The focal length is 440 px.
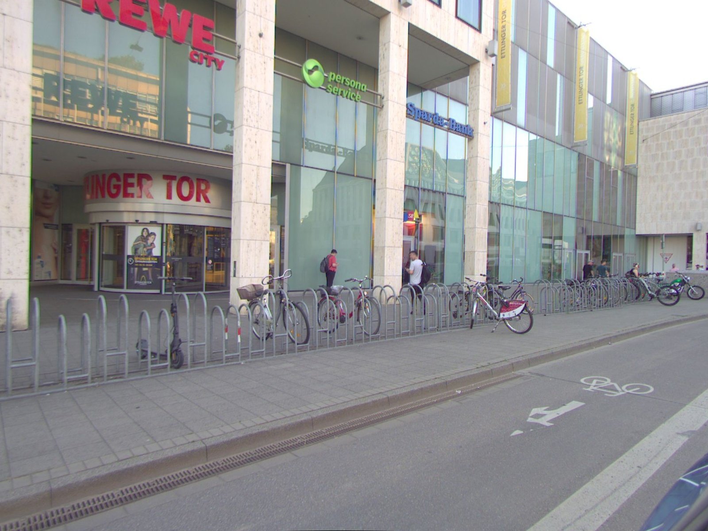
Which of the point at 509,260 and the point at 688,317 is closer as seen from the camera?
the point at 688,317

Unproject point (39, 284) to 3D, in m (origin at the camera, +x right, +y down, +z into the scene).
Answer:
(-12.68, 0.75, 17.31)

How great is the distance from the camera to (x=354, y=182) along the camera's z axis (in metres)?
17.5

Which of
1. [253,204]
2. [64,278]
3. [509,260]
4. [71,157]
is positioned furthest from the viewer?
[509,260]

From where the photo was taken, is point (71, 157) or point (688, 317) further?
point (71, 157)

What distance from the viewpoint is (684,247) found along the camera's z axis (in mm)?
40088

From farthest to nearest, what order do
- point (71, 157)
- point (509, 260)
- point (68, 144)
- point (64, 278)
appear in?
point (509, 260)
point (64, 278)
point (71, 157)
point (68, 144)

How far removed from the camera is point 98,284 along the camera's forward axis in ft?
51.7

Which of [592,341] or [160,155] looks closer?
[592,341]

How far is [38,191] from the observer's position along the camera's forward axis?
1765 cm

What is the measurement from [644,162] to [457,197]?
2739 cm

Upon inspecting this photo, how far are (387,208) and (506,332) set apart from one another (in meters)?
6.38

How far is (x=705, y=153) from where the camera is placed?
36.3 meters

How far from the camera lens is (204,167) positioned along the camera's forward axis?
47.8 ft

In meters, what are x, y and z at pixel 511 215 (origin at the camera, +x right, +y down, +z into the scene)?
(8.94, -2.74, 25.29)

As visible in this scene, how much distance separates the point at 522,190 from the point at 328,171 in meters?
14.5

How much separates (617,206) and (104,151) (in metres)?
42.6

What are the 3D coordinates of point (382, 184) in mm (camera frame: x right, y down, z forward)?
(896, -2526, 14236)

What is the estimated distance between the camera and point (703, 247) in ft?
119

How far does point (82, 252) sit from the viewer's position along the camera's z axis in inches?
784

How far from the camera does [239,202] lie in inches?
427

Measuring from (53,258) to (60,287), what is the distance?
2948 mm

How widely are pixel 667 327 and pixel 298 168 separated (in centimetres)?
1172
